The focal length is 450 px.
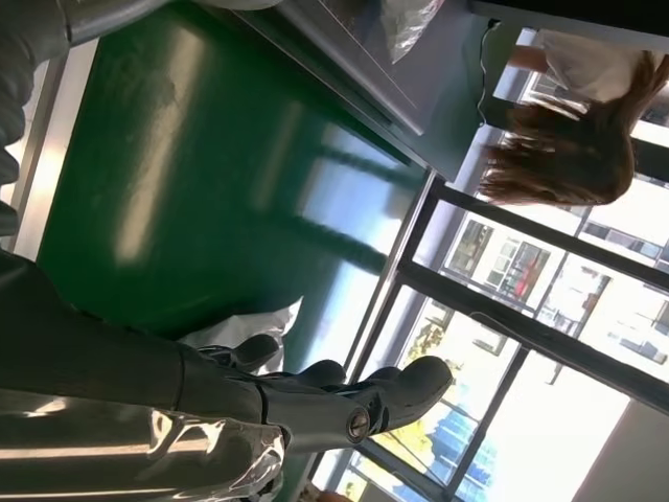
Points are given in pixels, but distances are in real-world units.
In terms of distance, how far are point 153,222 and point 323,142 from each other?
0.24 metres

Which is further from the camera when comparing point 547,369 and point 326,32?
point 547,369

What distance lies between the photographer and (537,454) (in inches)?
124.59

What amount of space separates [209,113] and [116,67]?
0.309 ft

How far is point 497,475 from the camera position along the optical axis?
3.27 metres

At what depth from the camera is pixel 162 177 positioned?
376mm

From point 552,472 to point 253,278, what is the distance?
3375 millimetres

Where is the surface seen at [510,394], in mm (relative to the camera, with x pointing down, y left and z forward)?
(1053, -1288, 3286)

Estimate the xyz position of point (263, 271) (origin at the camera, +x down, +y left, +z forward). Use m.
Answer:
(0.026, 0.091, 0.579)

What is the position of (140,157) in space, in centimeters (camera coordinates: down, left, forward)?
(-7.3, 15.2, 34.9)

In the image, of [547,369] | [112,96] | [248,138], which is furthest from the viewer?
[547,369]

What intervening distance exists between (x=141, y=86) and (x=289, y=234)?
0.29m

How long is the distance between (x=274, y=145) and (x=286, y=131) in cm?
2.2

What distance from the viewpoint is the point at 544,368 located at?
10.509 ft

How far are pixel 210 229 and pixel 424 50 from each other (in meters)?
0.29

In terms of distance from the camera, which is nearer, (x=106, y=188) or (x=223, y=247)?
(x=106, y=188)

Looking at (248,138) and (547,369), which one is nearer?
(248,138)

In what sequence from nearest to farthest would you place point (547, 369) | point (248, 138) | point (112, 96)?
point (112, 96), point (248, 138), point (547, 369)

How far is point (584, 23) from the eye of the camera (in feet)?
1.54

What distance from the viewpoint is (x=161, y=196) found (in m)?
0.38

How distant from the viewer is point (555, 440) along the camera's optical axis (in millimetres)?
3124

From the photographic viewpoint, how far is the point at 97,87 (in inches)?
11.71

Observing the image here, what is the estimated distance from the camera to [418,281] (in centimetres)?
336.1
